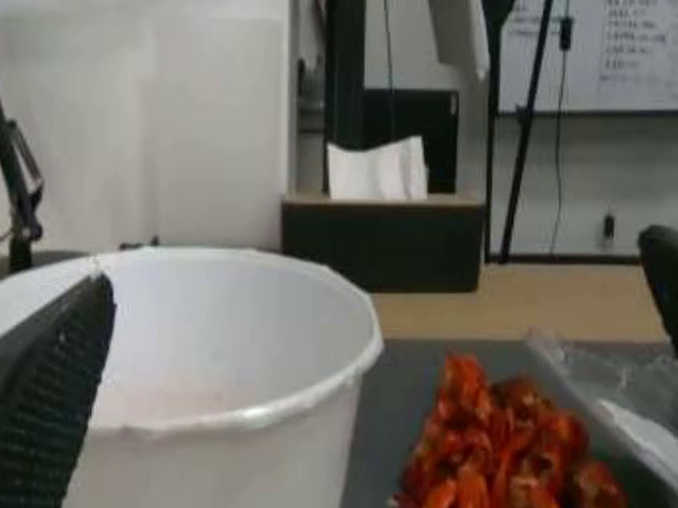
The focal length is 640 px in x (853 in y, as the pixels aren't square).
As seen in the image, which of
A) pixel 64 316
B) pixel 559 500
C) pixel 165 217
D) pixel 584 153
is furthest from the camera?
pixel 584 153

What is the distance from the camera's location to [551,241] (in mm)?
2949

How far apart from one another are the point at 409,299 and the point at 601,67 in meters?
2.177

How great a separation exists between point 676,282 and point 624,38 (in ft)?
8.948

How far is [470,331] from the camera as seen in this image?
62.9 cm

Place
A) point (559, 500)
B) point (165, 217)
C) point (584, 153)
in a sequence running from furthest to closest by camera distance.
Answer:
1. point (584, 153)
2. point (165, 217)
3. point (559, 500)

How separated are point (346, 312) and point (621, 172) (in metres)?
2.843

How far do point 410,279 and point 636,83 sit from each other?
223.4 centimetres

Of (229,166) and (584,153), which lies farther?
(584,153)

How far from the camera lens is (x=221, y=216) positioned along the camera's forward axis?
0.764 metres

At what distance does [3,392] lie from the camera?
0.278ft

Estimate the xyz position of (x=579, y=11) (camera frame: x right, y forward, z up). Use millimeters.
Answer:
(943, 2511, 717)

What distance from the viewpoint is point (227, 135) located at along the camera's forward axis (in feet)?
2.438

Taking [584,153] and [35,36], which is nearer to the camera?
[35,36]

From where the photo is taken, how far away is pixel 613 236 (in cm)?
296.7

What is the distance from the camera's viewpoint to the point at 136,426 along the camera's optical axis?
9.13 inches

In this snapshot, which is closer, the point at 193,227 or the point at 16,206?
the point at 16,206

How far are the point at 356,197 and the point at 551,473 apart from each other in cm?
42.5

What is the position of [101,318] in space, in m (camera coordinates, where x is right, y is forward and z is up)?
(-0.043, 0.113, -0.009)

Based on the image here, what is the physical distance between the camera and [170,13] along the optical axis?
758mm

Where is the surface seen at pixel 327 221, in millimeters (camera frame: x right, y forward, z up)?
(-13, 698, 26)

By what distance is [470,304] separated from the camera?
2.298 feet

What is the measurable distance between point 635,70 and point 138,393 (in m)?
2.589
